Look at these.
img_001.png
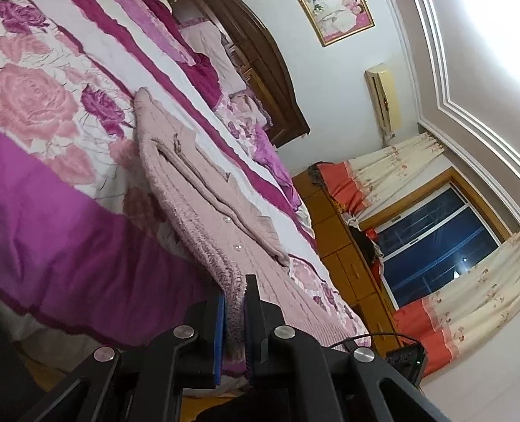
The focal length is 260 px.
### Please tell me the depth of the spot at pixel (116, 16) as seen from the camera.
53.5cm

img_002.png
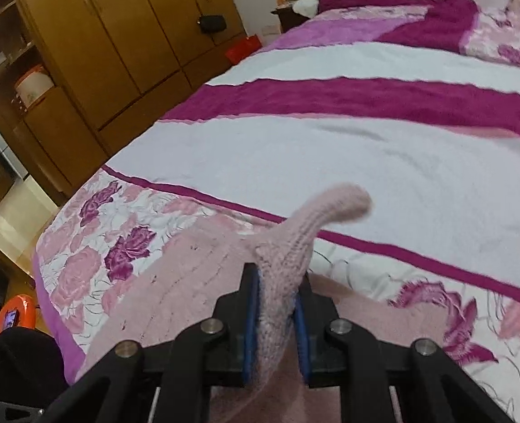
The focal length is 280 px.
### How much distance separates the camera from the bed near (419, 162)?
27.8cm

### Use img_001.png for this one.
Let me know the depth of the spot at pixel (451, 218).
227.5cm

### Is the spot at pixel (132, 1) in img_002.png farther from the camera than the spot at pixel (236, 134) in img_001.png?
yes

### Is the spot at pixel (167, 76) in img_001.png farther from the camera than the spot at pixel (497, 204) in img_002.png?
yes

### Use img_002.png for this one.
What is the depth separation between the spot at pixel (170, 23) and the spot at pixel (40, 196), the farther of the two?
47.1cm

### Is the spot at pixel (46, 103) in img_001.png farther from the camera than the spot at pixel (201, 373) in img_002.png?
yes

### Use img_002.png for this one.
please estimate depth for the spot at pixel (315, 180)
32.1cm

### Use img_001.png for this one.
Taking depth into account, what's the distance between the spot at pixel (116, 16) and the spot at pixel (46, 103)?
66.4cm

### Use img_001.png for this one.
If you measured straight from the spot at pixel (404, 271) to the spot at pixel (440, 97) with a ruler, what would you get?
193.3cm

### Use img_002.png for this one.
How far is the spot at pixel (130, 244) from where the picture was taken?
35.6cm

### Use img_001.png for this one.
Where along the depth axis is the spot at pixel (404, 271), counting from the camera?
225.8cm

